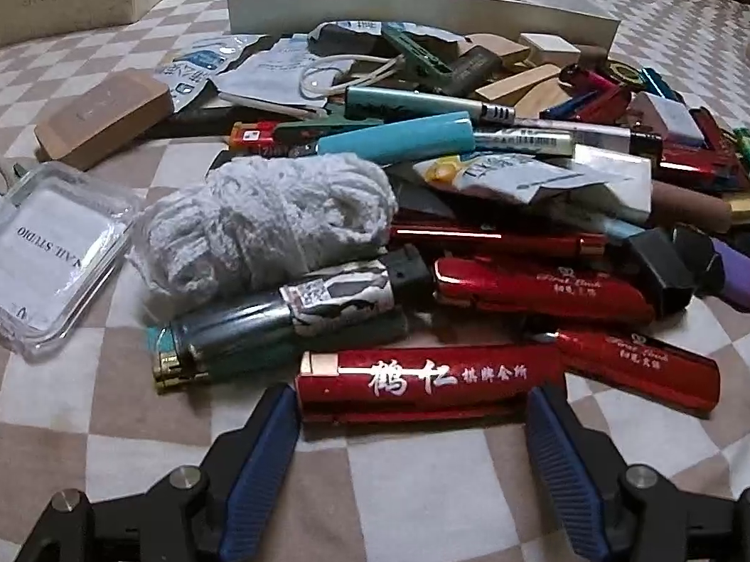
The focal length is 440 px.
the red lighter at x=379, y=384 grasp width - 0.8 inches
